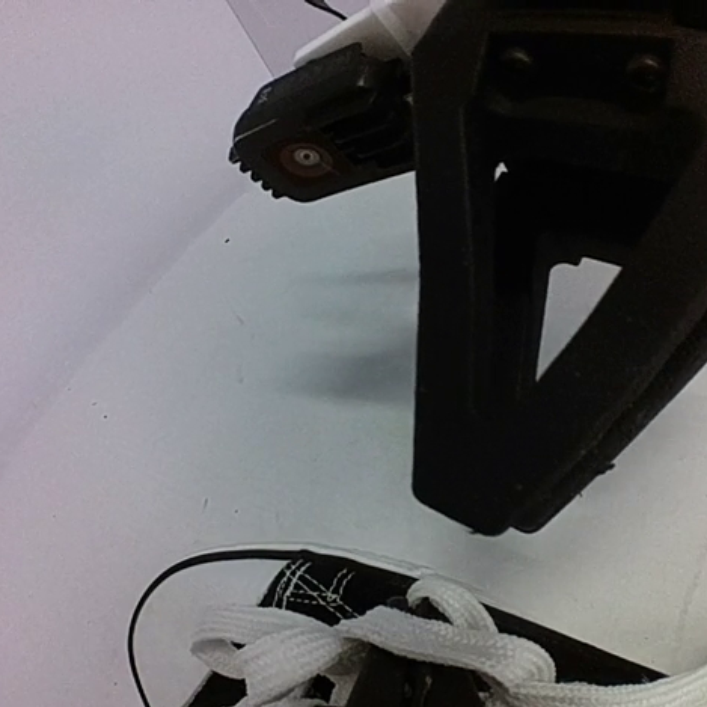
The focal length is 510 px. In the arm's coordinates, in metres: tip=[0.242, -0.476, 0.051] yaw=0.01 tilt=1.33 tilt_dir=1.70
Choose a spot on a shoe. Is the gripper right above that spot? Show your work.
Shoe: at (353, 639)
Where the gripper would land: (494, 664)
Gap right in the image: about -0.013 m
Gap up in the image: about -0.006 m, after correcting for the viewing angle (in raw pixels, the point is above the landing spot)
Image right, in the arm's axes = (cos(yaw), sin(yaw)) = (cos(0.01), sin(0.01)) = (1.000, 0.010)
Image up, in the arm's axes = (-sin(yaw), cos(yaw)) = (-0.010, 1.000)
Move = gap right * image right + gap up * image up = -0.013 * (1.000, 0.010) + (-0.006) * (-0.010, 1.000) = (-0.013, -0.006) m
Goal = tip + move = (0.242, -0.476) + (-0.013, -0.006) = (0.229, -0.482) m
Distance to move = sqrt((-0.013)^2 + (-0.006)^2) = 0.014 m
Lined up (within 0.02 m)? 0.014 < 0.02, so yes
